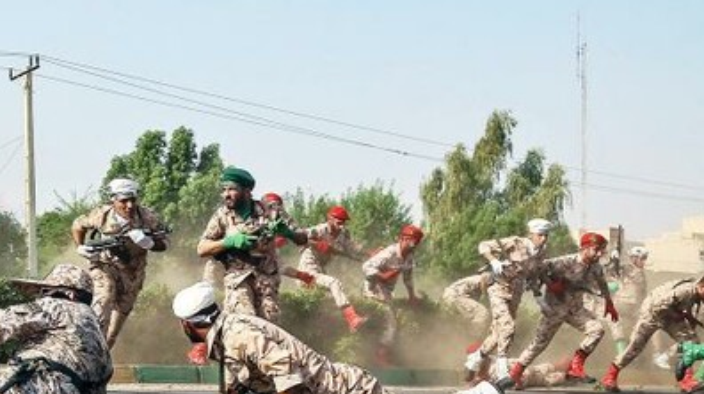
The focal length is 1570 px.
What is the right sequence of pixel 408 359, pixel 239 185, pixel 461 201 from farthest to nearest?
pixel 461 201
pixel 408 359
pixel 239 185

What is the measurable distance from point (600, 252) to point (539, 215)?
45.8 meters

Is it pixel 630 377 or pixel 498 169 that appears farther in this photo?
pixel 498 169

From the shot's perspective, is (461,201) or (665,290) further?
(461,201)

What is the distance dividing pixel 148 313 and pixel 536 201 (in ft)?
153

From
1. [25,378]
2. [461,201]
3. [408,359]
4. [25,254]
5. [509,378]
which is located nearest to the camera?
[25,378]

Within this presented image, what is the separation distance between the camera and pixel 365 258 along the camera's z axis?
19.2 m

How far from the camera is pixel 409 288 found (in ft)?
66.4

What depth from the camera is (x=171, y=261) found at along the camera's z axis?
2918 cm

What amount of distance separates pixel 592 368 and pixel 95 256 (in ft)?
37.9

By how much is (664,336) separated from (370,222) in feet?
128

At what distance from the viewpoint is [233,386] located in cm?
903

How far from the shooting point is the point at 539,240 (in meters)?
17.5

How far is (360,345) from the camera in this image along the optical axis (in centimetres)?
1968

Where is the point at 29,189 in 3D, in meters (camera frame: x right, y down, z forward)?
(-8.33, -0.21, 40.38)

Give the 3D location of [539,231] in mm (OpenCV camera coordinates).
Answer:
(2071, 384, 17479)

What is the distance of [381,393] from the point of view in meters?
9.51

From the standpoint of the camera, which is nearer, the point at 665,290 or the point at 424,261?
the point at 665,290

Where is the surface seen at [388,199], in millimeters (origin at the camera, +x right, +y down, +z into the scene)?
(1449, 107, 62743)

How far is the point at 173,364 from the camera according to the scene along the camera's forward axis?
58.2 feet

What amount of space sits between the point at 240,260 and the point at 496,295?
559 centimetres

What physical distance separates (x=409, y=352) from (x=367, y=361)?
2.58ft

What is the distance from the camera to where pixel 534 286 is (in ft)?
58.2
